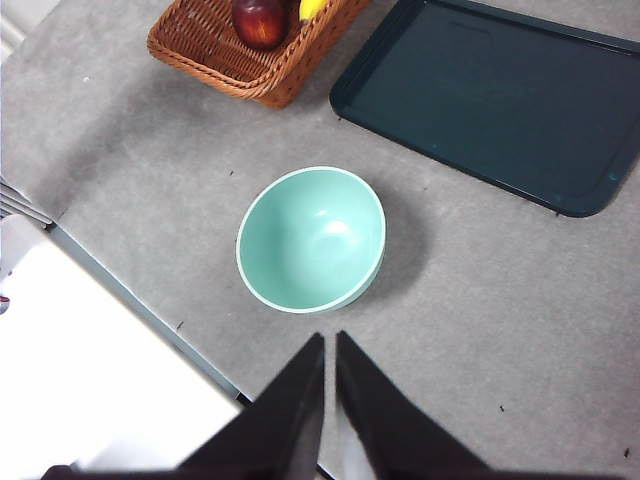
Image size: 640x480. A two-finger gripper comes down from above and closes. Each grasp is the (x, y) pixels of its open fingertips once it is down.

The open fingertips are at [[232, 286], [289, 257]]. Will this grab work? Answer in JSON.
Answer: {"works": true}

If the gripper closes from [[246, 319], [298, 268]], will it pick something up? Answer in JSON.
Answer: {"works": true}

